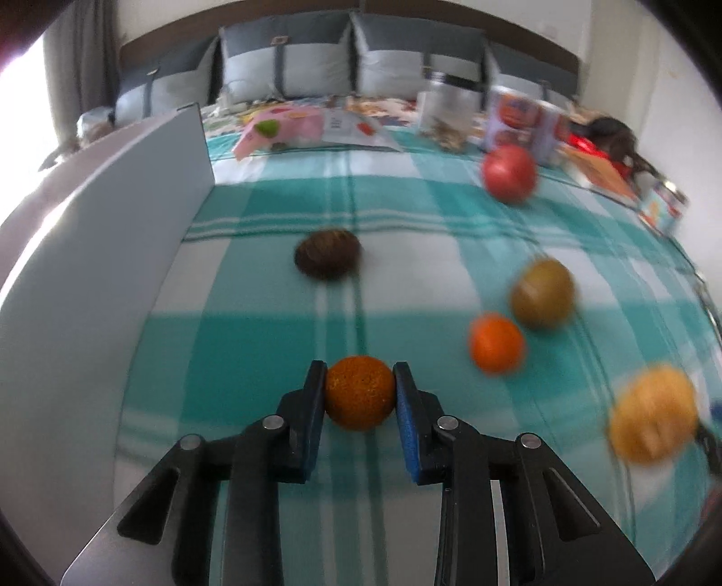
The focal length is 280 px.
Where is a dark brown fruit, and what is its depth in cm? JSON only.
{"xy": [327, 253], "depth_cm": 16.8}
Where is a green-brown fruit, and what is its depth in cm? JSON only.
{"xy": [542, 293], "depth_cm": 13.5}
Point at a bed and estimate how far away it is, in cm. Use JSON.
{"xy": [252, 343], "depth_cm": 14.8}
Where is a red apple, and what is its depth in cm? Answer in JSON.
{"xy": [510, 174], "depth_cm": 22.6}
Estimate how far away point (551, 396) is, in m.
0.129
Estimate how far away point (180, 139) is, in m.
0.175
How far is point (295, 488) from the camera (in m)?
0.102
